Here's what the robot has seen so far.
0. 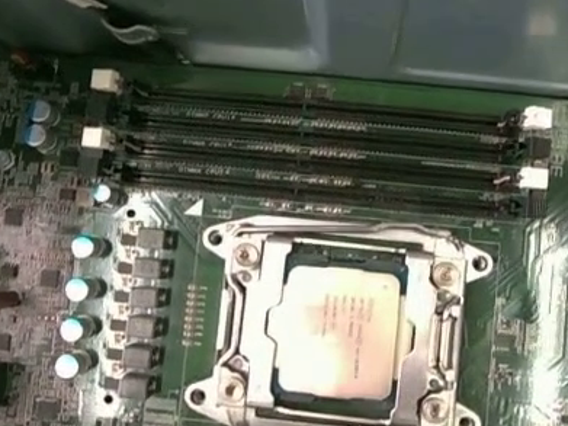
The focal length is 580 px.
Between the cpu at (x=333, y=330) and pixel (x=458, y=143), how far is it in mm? 79 mm
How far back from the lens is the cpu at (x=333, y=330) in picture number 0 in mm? 193 mm
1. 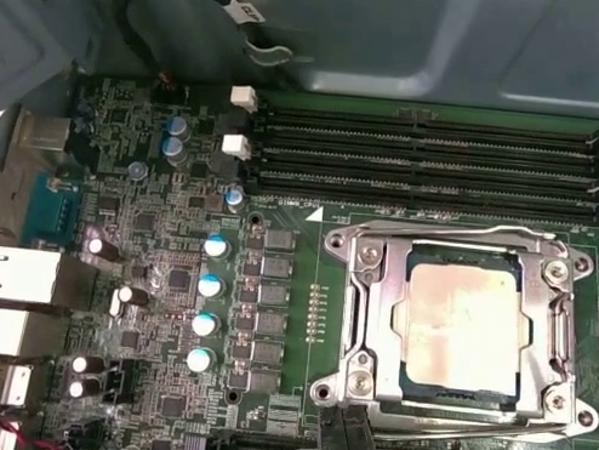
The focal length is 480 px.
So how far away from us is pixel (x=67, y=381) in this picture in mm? 173 mm
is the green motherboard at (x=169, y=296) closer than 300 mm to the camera yes
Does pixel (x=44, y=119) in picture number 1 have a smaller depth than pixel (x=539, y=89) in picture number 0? yes
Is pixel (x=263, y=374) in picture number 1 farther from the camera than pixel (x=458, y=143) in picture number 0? no
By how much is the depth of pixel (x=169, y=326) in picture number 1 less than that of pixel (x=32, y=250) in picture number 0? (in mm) 37 mm
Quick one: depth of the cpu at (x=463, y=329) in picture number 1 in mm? 167 mm
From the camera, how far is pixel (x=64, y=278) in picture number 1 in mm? 161 mm
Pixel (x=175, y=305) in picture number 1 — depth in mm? 180 mm
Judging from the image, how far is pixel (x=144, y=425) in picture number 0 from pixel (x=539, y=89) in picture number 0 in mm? 184 mm
